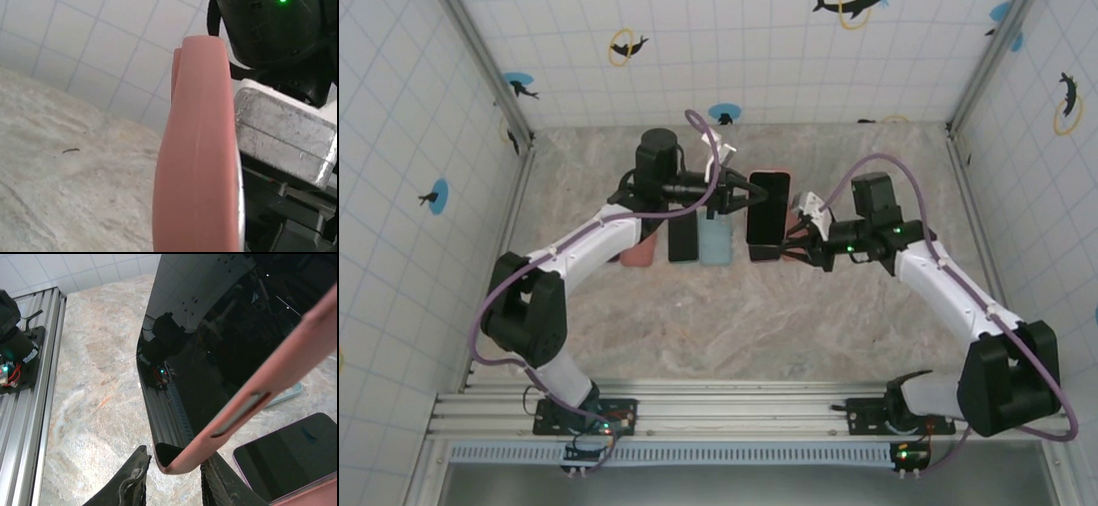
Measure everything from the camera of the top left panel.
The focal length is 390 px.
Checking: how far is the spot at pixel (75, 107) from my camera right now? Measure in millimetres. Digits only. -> 627
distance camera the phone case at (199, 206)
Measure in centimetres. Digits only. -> 5.3
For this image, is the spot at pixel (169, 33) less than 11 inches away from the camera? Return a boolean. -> False
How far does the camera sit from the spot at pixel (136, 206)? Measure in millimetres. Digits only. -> 515
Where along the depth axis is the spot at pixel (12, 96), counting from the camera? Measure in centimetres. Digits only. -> 58.2
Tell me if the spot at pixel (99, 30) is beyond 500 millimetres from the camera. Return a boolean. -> True
